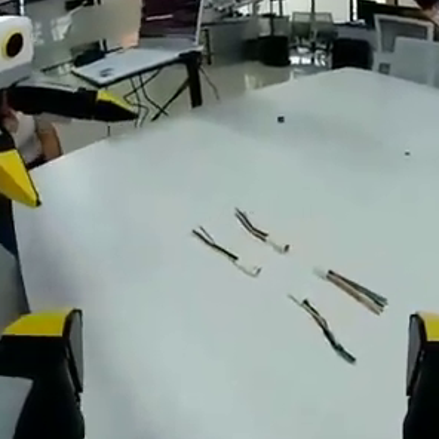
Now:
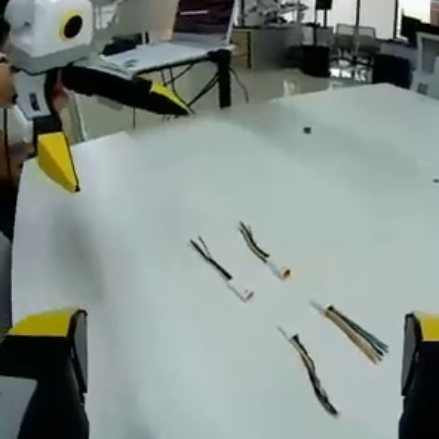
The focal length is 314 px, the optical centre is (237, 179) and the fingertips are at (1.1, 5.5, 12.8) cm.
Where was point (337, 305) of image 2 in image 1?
[335, 269]
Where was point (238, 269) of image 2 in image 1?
[241, 250]
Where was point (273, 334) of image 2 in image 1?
[284, 302]
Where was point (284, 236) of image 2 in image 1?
[277, 216]
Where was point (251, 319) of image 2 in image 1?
[261, 292]
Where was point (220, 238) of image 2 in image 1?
[220, 225]
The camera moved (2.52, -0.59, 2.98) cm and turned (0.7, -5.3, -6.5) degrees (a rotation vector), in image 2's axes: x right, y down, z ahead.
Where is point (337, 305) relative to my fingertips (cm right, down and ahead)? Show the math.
Match in image 1: (335, 269)
Lens distortion: too large to triangulate
Depth by eye ≈ 25.5 cm
Right of the camera ≈ 8.9 cm
Down from the camera ≈ 11.3 cm
Offset = (right, down, depth) - fingertips = (8.9, 11.3, 25.5) - (1.1, 5.5, 12.8) = (7.8, 5.8, 12.7) cm
If I closed now, would that point be between the fingertips? no
